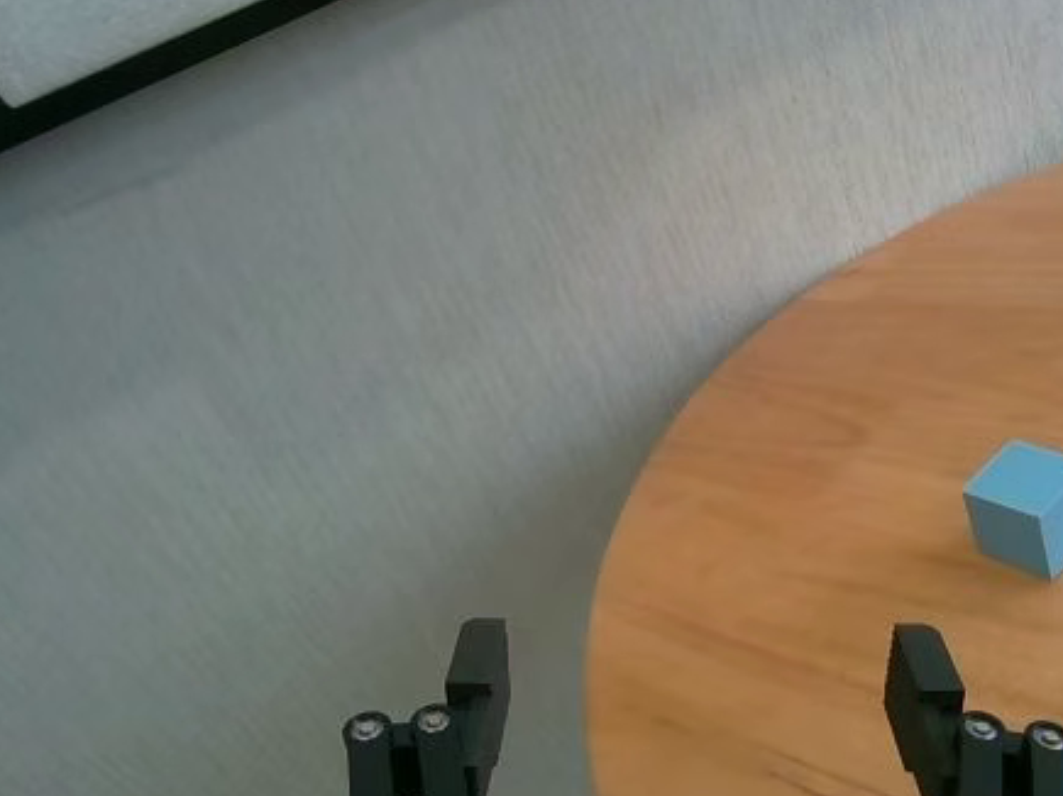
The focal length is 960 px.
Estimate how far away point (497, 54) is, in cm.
46.0
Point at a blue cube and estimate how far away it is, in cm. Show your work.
Location: (1032, 509)
Edges: (1013, 564), (1051, 451)
Size in the image = √((1051 − 1013)² + (564 − 451)²) = 119 px
Actual size ≈ 4.1 cm
Distance from the camera = focal length × actual size ÷ size in the image = 960 × 4.1 ÷ 119 = 33.1 cm
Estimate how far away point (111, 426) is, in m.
0.466
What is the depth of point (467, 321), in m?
0.507
